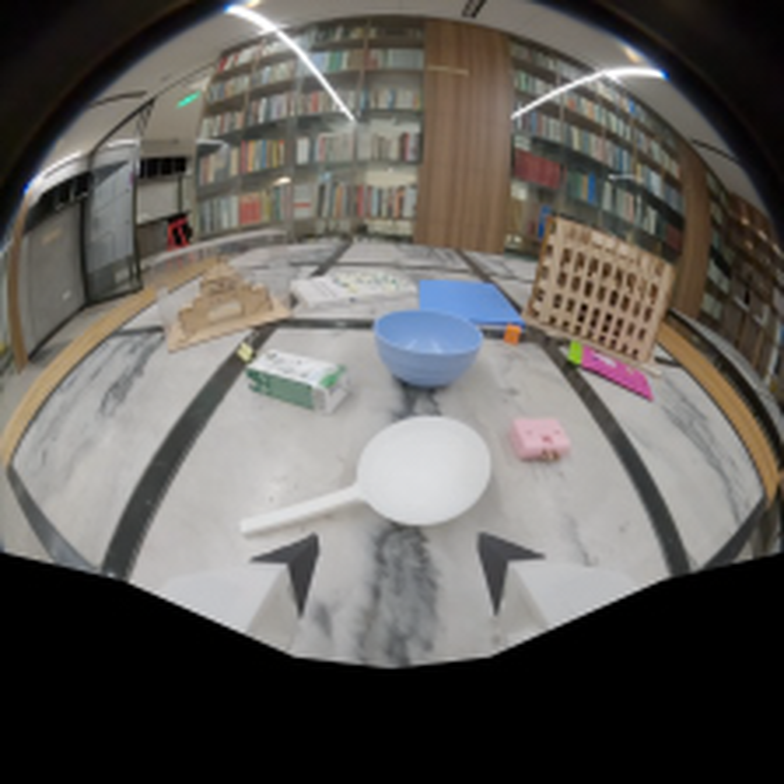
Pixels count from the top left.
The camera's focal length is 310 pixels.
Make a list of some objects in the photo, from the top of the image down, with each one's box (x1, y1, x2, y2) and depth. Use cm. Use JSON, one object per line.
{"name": "book", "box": [294, 186, 315, 220], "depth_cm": 183.4}
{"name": "blue folder", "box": [420, 280, 525, 329], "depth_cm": 69.8}
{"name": "blue bowl", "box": [374, 312, 483, 388], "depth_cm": 47.1}
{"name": "green and white box", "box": [245, 350, 350, 413], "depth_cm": 34.1}
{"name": "white ladle", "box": [238, 416, 490, 536], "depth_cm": 27.6}
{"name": "pink box", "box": [511, 420, 570, 462], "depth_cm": 30.6}

